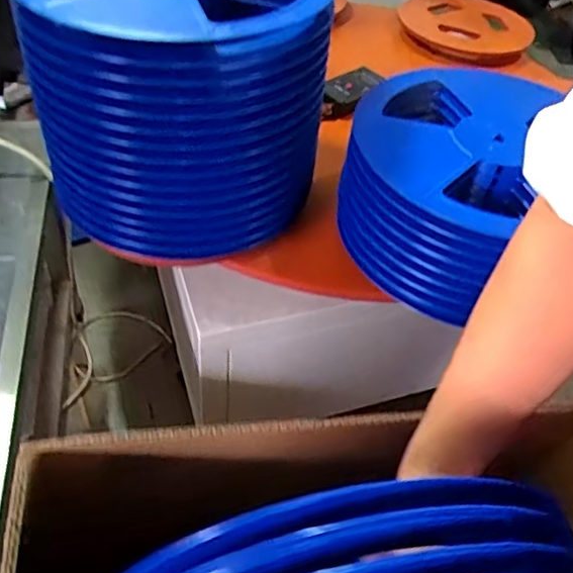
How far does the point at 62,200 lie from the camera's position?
2.211ft

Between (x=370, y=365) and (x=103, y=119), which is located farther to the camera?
(x=370, y=365)

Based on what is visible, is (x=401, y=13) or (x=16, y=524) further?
(x=401, y=13)

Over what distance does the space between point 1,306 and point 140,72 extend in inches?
15.06

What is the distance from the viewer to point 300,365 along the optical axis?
2.868 ft

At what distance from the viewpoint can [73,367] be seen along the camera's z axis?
1.213 metres

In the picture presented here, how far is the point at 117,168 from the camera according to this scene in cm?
59.2

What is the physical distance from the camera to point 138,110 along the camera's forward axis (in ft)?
1.764

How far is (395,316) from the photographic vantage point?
2.887 ft

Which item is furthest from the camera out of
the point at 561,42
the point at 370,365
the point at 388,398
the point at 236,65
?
the point at 561,42

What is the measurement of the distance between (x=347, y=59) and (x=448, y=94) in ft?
2.032

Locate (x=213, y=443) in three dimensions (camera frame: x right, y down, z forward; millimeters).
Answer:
(-54, 116, 455)

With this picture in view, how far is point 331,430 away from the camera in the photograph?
493 millimetres

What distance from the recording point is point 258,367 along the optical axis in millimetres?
848

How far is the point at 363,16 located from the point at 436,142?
71.4 centimetres

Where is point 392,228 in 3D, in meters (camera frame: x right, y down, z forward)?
(0.109, -0.059, 0.616)

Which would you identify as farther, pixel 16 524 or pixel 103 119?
pixel 103 119

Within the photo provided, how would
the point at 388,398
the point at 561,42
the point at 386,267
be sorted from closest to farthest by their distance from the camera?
the point at 386,267 < the point at 388,398 < the point at 561,42

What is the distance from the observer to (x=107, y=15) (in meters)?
0.496

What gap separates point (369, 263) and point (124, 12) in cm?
34.9

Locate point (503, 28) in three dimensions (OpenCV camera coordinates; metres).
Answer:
(0.423, -0.501, 1.135)

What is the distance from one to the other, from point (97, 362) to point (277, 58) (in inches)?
32.37

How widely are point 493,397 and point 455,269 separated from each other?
23.2 cm
